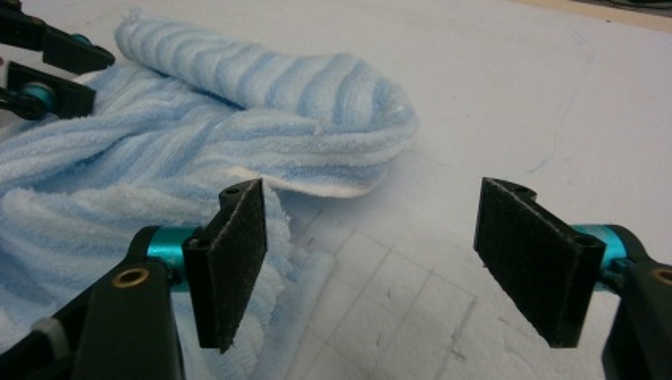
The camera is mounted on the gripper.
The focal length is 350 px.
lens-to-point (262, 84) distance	19.2 cm
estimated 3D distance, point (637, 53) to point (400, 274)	23.7 cm
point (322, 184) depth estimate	14.7 cm
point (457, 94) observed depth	21.7 cm
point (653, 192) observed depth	16.2 cm
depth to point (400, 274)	14.4 cm
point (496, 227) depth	9.1 cm
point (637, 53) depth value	23.3 cm
